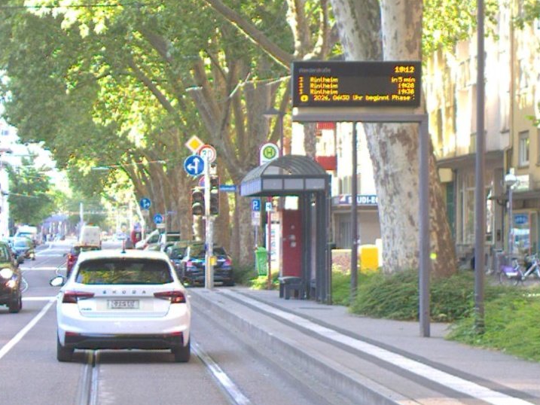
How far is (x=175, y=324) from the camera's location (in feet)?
104

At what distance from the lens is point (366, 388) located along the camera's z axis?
903 inches

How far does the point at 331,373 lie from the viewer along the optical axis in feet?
87.4

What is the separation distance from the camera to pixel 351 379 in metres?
24.5

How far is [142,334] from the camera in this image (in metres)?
31.8
